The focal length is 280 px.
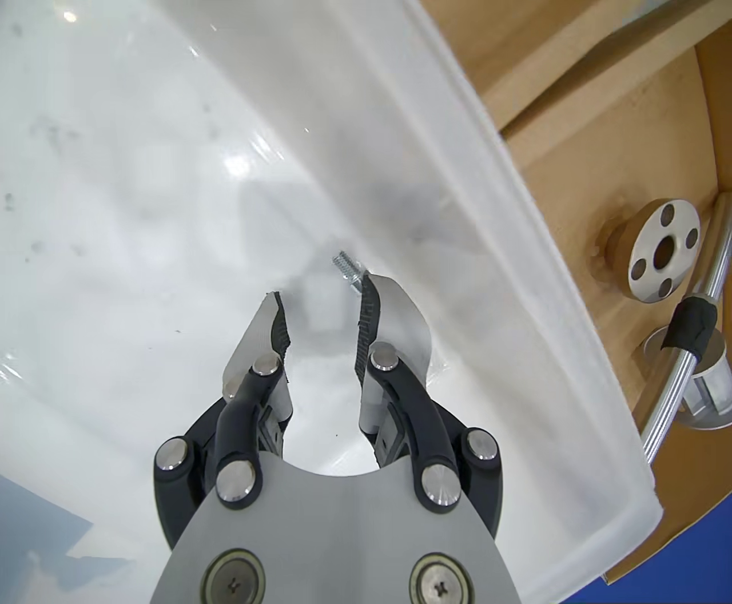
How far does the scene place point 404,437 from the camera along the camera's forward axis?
0.068 metres

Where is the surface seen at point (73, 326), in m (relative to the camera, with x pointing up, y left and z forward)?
(-0.023, 0.135, 0.128)

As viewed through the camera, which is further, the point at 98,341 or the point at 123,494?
the point at 123,494

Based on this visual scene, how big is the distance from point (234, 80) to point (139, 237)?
7.9cm

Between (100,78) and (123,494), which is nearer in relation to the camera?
(100,78)

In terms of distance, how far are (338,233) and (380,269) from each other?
0.029 m

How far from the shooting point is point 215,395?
5.92 inches

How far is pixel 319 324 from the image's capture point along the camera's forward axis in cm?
14.9

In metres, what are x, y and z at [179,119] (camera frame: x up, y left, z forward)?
(0.067, 0.072, 0.114)

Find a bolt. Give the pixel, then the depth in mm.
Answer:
(347, 270), 144 mm

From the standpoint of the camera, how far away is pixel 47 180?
110 millimetres

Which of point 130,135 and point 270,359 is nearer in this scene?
point 270,359

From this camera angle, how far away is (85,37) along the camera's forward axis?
9.9cm

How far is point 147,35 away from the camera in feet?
0.340

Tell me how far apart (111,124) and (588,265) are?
0.256 m

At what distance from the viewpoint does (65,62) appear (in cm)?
10.0

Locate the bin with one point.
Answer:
(486, 189)

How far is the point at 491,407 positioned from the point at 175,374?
198 millimetres

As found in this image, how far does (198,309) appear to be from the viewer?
13.6 cm
